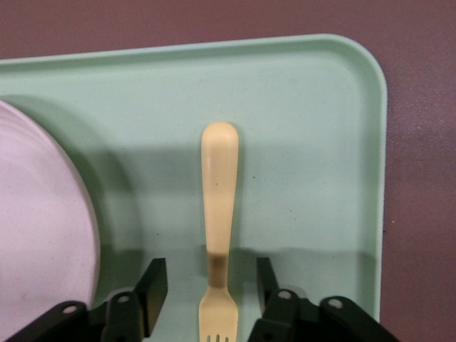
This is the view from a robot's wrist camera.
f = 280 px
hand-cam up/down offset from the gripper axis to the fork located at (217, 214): 36 millimeters up
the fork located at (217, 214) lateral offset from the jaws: 4 millimeters to the right
